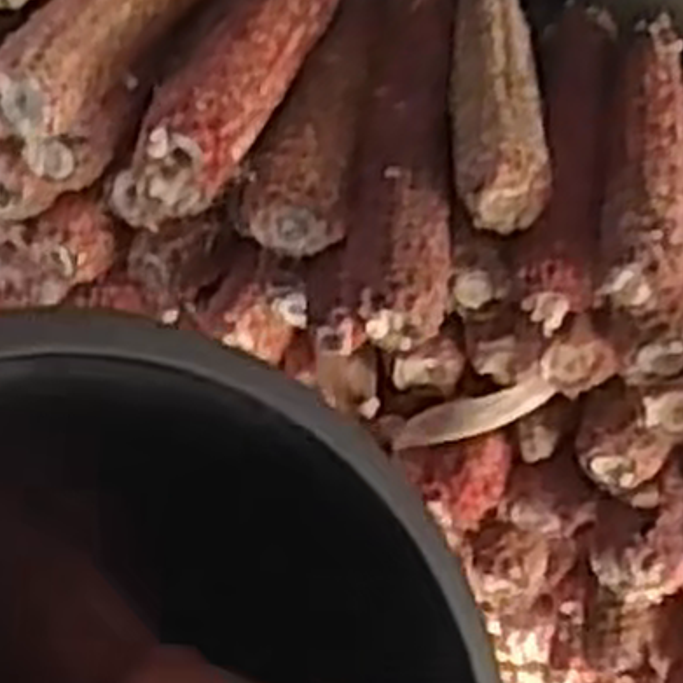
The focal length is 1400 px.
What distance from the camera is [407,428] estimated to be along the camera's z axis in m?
0.482

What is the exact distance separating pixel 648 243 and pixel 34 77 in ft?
0.584

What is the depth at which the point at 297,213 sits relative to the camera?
42.2cm

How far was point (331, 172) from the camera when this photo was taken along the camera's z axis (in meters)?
0.426

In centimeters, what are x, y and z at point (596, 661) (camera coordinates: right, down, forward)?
(9.3, 11.8, 53.4)

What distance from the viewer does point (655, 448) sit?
0.463 meters

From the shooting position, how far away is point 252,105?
0.407 meters

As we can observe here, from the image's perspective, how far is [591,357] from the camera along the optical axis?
432mm

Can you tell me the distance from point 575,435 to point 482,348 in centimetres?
4.1

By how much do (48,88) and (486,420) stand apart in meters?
0.179

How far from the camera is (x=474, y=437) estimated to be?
0.469 metres

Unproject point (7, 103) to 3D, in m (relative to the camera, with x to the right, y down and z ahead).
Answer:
(-0.097, -0.070, 0.399)

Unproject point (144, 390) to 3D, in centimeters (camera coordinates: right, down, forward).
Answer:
(-4.5, 1.1, 31.9)

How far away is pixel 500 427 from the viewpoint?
476 mm

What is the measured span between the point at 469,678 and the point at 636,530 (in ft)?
0.416

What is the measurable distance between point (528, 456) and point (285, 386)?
0.173 m

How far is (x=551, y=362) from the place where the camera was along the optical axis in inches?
17.27

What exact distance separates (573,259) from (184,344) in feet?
0.472
